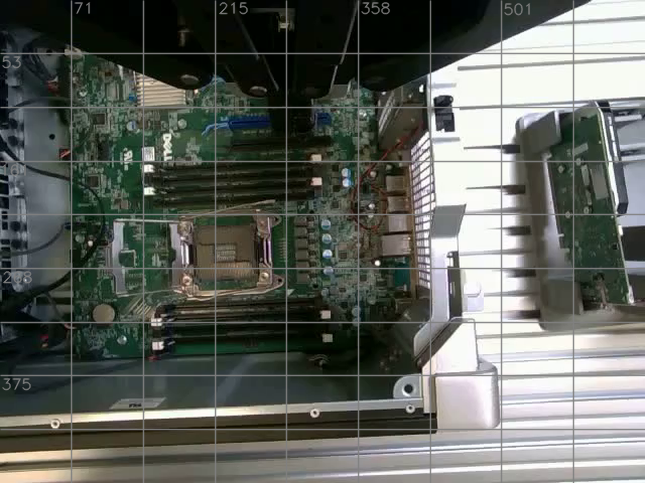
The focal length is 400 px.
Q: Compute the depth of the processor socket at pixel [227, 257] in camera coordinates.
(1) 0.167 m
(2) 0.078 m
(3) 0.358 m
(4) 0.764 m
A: 3
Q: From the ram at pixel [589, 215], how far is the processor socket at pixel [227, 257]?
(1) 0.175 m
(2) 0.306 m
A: 2
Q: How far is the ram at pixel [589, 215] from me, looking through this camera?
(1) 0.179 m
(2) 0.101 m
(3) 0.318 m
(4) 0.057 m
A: 3
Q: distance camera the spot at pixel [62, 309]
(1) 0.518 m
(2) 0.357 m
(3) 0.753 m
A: 2
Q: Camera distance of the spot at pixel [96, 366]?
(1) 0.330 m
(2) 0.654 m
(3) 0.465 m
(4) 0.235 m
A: 1
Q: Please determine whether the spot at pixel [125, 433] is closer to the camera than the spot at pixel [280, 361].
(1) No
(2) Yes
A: 2
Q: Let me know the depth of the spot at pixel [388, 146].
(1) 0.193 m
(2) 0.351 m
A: 2
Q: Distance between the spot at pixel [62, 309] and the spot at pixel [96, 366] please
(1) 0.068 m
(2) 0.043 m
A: 1
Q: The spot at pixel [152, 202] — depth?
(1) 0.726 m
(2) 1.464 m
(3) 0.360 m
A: 3
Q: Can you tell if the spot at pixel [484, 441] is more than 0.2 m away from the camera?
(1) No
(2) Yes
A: 2
